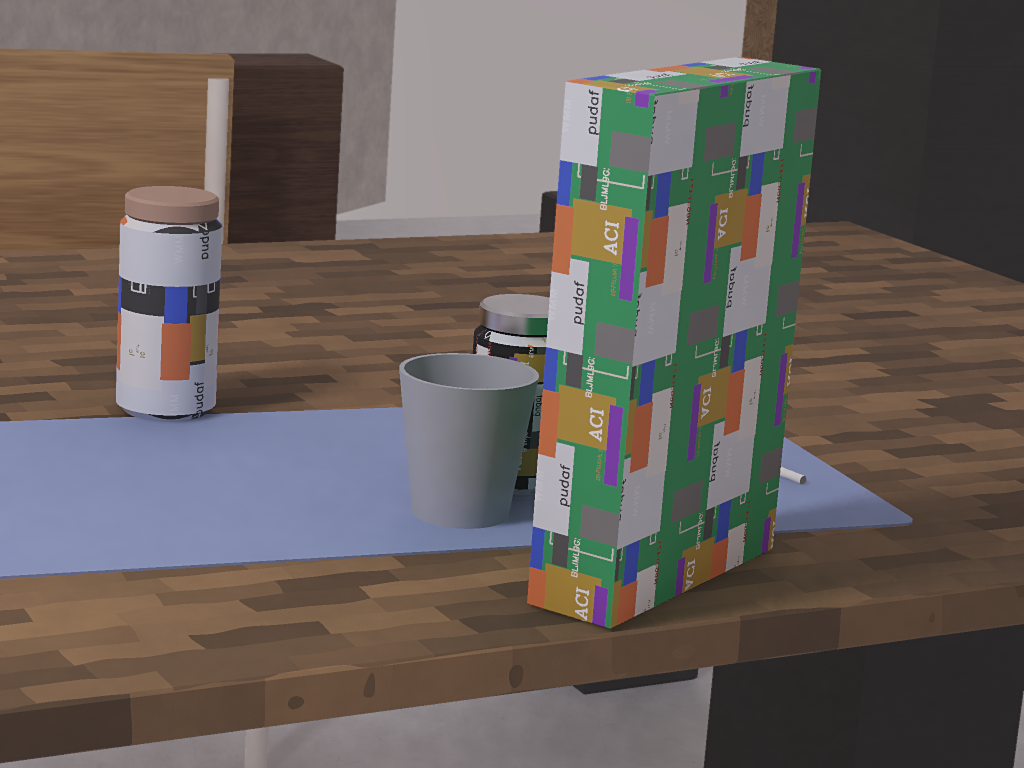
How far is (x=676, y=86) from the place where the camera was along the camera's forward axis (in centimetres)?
124.8

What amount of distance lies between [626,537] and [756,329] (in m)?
0.159

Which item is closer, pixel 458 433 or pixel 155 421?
pixel 458 433

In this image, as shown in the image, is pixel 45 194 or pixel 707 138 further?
pixel 45 194

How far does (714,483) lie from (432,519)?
0.609ft

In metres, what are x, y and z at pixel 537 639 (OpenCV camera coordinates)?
(0.014, 0.137, 1.272)

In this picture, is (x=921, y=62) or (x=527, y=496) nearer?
(x=527, y=496)

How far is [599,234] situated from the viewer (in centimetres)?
124.7

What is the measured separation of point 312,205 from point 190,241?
6.064ft

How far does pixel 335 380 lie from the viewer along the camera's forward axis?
5.746 feet

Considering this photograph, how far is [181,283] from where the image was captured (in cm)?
158.5

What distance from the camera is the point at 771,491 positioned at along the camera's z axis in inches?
55.93

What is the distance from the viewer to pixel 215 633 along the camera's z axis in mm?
1249

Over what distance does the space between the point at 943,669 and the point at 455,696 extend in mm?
1535

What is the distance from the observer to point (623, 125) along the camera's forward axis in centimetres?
122.7

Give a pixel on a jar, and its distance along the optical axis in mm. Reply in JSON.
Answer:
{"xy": [168, 303], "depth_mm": 1586}

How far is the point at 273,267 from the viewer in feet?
6.900

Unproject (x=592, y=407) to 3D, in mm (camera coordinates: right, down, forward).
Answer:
(43, 13, 1269)
